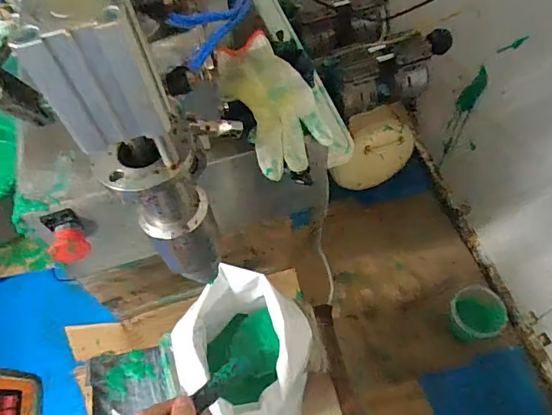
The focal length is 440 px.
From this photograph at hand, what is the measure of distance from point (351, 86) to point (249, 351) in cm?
80.0

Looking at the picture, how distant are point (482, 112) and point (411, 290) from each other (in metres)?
0.557

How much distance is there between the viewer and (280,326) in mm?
509

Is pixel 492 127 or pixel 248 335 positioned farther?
pixel 492 127

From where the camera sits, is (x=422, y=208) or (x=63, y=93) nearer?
(x=63, y=93)

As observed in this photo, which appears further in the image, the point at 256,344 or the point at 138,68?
the point at 256,344

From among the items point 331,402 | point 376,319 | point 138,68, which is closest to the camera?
point 138,68

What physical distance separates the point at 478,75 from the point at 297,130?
963 millimetres

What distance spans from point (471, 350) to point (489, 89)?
71.2 centimetres

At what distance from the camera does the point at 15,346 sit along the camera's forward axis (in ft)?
4.124

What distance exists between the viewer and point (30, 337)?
4.211 ft

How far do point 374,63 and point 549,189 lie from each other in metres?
0.531

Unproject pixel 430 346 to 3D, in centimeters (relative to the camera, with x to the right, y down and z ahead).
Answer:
(43.3, 39.1, 122.2)

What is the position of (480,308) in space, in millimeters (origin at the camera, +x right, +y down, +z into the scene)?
(544, 268, 1159)

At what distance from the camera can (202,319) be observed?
52.5cm

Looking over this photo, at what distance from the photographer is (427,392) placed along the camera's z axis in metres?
1.158

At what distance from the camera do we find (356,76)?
3.718 ft

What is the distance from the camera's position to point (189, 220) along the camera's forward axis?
0.263 m

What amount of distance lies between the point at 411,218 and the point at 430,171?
0.208 metres

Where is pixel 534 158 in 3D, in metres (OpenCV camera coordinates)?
(0.643, -0.121, 1.081)

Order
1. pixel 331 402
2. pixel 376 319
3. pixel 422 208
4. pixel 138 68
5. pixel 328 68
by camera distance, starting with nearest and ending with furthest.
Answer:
pixel 138 68 < pixel 331 402 < pixel 328 68 < pixel 376 319 < pixel 422 208

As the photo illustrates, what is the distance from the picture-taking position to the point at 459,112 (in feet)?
4.366

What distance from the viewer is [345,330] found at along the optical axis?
122.7 centimetres
